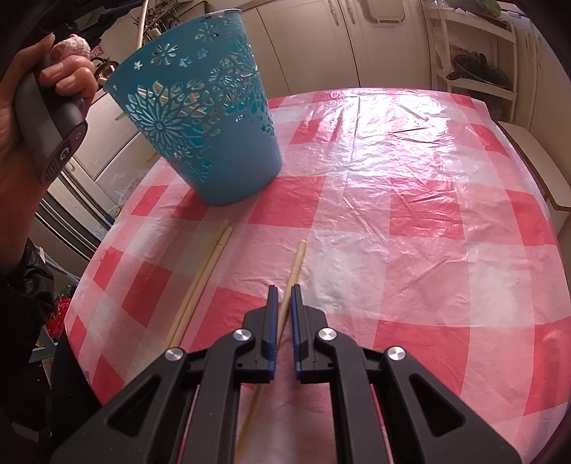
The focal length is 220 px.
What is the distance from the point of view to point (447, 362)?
0.243 ft

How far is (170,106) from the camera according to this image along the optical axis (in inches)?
4.32

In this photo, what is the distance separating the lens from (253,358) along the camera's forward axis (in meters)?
0.070

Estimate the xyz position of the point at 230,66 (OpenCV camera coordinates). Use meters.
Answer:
(-0.037, -0.116, 0.109)

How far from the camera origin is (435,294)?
0.321ft

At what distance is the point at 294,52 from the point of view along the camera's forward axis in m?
0.755

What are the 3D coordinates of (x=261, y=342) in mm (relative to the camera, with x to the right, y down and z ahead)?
(-9, 40, 78)

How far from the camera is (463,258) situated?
0.331 feet

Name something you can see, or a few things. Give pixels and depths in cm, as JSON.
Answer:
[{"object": "desk", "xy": [410, 232], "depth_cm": 12.5}]

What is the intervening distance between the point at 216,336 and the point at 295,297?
6.0cm

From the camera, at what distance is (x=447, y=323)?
0.282 ft

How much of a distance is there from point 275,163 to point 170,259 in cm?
13.2

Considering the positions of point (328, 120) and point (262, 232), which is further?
point (328, 120)

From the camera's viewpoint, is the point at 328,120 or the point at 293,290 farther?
the point at 328,120

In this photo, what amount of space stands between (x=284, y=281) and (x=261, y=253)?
0.098ft

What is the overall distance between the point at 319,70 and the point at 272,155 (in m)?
0.975

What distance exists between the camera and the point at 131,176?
2.769ft
